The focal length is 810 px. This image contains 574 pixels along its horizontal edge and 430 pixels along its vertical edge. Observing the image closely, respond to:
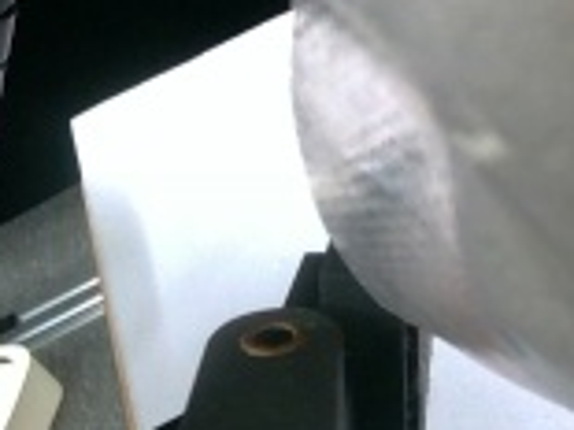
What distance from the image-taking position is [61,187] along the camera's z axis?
1.322m

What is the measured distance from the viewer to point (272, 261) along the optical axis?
30.1cm

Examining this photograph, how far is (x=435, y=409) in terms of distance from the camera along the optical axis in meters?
0.236

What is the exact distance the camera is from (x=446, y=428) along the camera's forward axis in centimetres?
23.1

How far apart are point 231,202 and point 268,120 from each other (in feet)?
0.145

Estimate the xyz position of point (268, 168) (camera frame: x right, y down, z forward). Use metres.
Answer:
(-0.006, -0.019, 0.334)

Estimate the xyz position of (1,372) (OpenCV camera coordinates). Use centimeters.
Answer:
(-38.0, 21.5, 124.2)

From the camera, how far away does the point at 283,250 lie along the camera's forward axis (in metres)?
0.302

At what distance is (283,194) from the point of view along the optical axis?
12.64 inches

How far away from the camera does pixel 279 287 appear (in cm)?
29.2

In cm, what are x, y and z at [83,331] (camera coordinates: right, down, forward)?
(-30.2, 17.8, 135.9)

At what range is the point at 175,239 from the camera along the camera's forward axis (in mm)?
330

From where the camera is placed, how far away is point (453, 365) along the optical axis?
24.2 cm
